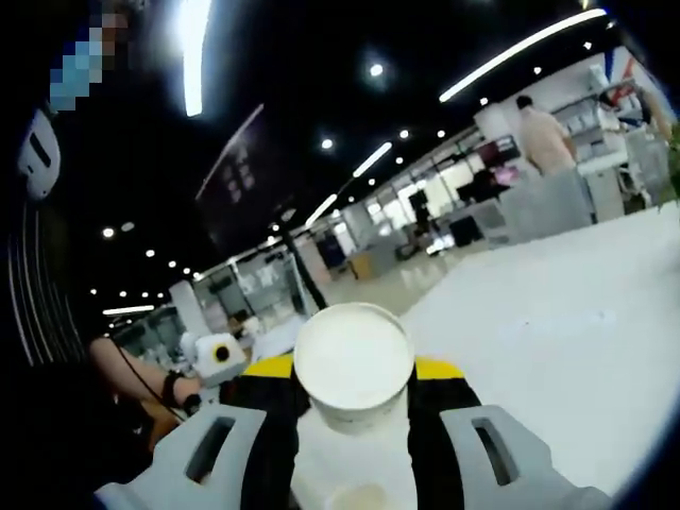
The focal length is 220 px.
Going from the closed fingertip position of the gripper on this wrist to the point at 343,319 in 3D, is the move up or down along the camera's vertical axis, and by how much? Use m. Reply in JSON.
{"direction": "up", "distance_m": 0.028}

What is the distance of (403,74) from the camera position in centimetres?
240.8

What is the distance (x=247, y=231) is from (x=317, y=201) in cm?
509.9

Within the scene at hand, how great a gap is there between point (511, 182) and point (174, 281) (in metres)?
7.373

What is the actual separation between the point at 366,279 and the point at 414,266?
1264mm

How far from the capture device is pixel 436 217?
5121 millimetres

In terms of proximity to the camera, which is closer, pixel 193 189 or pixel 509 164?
pixel 509 164

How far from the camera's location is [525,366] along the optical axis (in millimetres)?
297

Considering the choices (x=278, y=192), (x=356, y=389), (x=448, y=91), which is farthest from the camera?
(x=448, y=91)

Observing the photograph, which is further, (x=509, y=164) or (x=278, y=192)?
(x=509, y=164)

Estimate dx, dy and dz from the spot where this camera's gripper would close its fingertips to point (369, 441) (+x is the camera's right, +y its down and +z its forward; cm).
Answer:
(2.3, 29.0, 19.8)

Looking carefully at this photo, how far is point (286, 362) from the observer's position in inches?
3.80

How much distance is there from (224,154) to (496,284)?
107.2cm

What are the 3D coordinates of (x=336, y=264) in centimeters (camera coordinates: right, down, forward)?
(-37.9, 11.5, 579.9)

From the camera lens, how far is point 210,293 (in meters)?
5.471

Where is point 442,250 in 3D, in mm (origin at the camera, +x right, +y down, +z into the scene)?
(2092, -214, 4885)

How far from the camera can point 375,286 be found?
15.461 ft

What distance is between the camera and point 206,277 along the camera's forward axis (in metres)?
5.492

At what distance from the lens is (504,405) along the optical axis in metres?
0.252

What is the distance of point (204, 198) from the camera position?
80.7 cm

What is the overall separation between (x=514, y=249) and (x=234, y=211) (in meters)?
1.204

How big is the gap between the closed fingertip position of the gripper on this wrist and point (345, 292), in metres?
5.235

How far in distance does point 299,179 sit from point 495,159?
2762 millimetres

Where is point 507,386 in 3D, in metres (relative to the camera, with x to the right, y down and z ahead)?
(0.280, 0.227, 0.285)

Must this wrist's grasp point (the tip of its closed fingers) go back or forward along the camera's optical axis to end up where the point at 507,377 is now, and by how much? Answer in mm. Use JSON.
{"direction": "forward", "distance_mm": 176}

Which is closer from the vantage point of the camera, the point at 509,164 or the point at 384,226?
the point at 509,164

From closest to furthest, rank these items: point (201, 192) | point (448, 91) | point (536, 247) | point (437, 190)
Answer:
point (536, 247) < point (201, 192) < point (448, 91) < point (437, 190)
